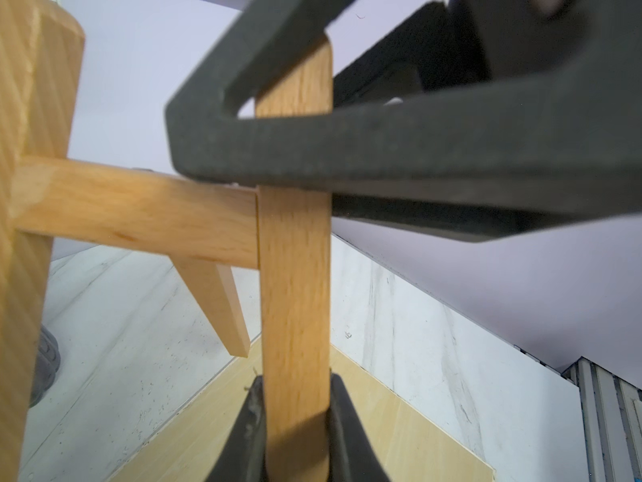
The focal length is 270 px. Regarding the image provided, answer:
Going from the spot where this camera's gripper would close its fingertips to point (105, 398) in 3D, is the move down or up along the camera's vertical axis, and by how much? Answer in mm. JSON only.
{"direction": "down", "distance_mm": 112}

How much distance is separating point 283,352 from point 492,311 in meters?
0.602

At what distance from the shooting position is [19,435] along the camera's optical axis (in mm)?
78

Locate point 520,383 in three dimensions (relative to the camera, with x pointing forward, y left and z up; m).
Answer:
(0.429, -0.295, -0.199)

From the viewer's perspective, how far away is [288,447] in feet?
0.249

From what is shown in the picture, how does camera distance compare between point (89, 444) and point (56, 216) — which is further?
point (89, 444)

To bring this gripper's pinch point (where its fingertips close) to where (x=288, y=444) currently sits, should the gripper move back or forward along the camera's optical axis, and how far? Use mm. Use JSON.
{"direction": "back", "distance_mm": 20}

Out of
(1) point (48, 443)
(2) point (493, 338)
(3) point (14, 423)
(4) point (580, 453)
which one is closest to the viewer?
(3) point (14, 423)

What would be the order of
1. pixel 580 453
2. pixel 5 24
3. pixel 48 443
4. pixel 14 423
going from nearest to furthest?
pixel 5 24 → pixel 14 423 → pixel 48 443 → pixel 580 453

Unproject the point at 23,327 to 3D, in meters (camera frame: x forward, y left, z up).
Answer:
(0.071, 0.085, -0.023)

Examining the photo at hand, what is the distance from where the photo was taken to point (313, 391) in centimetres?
7.5

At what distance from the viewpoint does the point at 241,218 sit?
0.066 metres

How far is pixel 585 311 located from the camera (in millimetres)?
472

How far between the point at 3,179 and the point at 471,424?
18.24 inches

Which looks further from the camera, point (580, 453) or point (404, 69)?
point (580, 453)

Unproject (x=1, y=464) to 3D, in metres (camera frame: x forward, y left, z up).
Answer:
(0.075, 0.098, -0.064)

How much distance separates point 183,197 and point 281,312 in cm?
3.7

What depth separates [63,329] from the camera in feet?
1.052

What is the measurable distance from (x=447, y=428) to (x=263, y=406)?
36.5 centimetres

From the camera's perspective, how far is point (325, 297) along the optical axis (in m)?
0.070

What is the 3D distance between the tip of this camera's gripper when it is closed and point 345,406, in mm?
23

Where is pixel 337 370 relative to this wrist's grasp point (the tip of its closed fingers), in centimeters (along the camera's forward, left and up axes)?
(26.8, -2.8, -11.2)

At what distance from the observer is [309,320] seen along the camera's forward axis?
71 mm

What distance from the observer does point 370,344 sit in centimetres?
41.7

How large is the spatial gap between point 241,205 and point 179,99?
2.5 centimetres

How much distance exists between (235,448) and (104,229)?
59 mm

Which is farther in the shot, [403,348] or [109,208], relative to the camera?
[403,348]
